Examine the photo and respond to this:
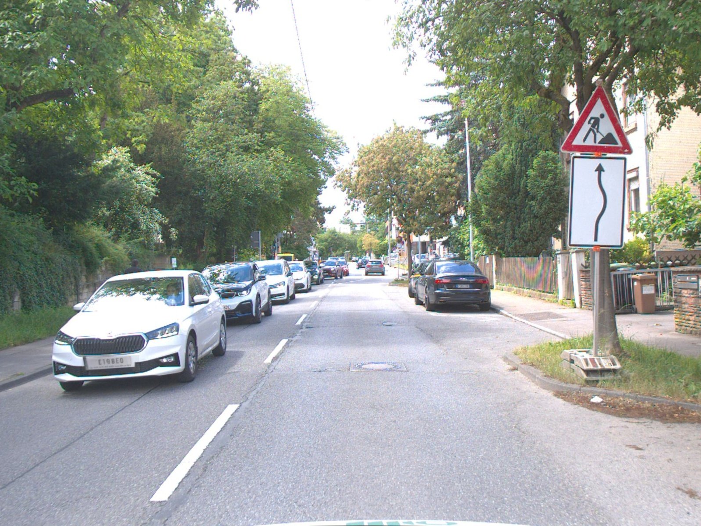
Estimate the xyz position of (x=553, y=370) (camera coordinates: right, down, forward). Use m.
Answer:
(2.46, 1.24, 8.52)

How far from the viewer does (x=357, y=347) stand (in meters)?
12.5

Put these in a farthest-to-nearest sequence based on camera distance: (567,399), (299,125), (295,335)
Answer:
(299,125), (295,335), (567,399)

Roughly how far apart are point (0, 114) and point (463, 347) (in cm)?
1195

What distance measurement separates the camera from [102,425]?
721 cm

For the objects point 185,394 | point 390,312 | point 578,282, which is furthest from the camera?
point 390,312

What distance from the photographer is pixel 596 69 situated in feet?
28.5

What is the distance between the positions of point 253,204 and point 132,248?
780 inches

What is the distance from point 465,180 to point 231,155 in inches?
589

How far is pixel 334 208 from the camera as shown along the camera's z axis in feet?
249

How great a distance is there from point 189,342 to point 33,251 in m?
13.1

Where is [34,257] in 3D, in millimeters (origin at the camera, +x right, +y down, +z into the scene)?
(-7744, -116, 17502)

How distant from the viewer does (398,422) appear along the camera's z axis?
6.68 metres

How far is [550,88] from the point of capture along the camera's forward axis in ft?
34.8

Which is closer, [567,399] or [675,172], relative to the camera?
[567,399]

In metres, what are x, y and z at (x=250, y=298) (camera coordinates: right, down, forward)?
(-2.50, 0.84, 17.84)

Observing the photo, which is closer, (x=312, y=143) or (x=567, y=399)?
(x=567, y=399)

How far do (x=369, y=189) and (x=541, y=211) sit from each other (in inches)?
592

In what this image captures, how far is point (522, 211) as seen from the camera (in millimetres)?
28812

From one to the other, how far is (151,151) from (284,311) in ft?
64.8

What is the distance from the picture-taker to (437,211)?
38.4 m

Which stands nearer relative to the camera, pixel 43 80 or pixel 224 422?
pixel 224 422

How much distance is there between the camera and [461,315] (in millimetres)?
19048
